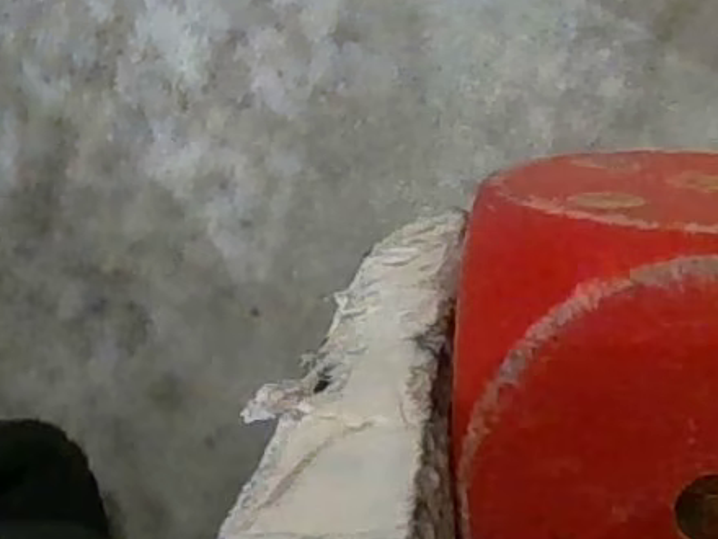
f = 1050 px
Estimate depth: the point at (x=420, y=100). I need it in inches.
20.7 inches
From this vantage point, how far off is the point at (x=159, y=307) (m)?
0.579 metres
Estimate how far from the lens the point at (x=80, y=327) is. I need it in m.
0.592 metres
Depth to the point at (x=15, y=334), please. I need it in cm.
60.2 centimetres
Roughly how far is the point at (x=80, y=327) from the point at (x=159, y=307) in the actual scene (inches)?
1.7 inches
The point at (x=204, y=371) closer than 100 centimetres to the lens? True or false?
True
